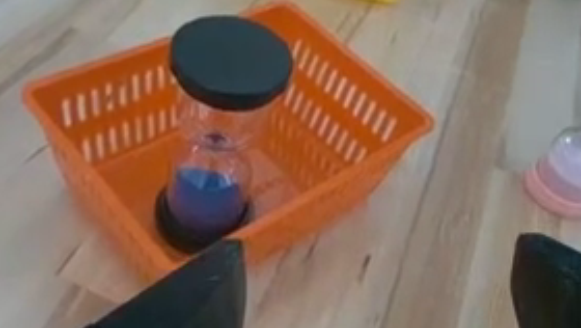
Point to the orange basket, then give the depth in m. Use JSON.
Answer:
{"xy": [94, 115], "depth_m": 0.311}

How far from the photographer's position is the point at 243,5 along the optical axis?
1.487 ft

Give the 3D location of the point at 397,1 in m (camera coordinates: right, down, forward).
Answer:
(0.080, -0.121, 0.494)

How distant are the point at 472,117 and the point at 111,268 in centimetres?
23.9

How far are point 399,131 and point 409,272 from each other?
2.71 inches

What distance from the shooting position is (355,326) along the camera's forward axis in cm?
29.9

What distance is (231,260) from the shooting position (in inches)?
3.79

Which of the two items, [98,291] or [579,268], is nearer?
[579,268]

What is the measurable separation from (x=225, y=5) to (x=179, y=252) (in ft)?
0.663

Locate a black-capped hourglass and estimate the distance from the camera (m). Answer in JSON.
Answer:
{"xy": [214, 135], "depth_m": 0.266}

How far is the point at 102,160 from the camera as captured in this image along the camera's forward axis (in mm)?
329

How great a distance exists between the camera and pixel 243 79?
0.244 metres

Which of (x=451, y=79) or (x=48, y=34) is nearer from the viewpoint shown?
(x=48, y=34)

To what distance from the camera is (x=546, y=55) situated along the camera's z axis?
485 millimetres

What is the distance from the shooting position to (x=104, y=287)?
11.42 inches

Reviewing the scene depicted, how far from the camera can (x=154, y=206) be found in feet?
1.020

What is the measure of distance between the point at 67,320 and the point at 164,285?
0.688 ft

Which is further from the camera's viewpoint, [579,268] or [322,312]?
[322,312]

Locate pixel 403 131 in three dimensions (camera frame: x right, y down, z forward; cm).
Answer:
(5.5, -1.6, 32.6)
